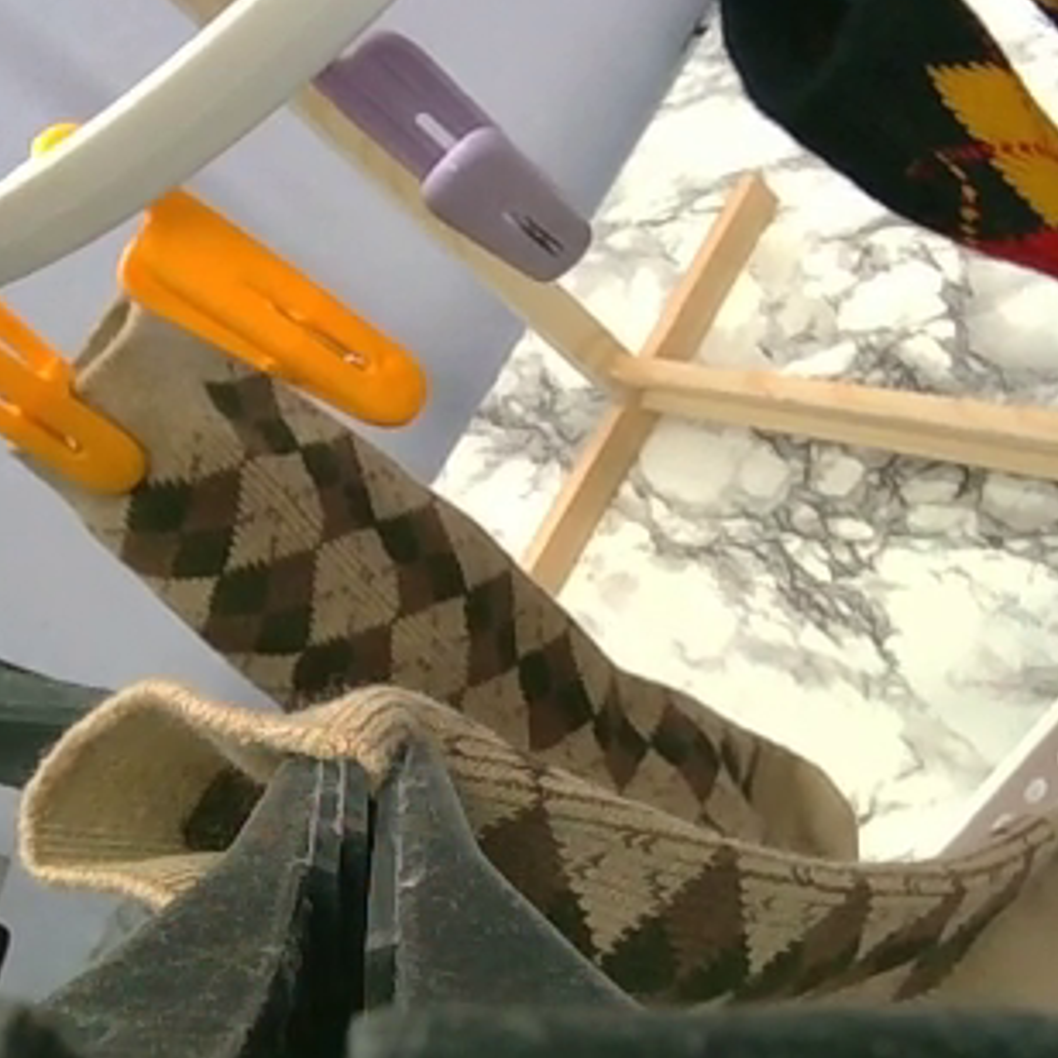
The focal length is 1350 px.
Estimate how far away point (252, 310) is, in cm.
22.5
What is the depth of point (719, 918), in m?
0.178
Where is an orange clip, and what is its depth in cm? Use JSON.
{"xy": [266, 317], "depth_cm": 22.6}
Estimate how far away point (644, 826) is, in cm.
16.5
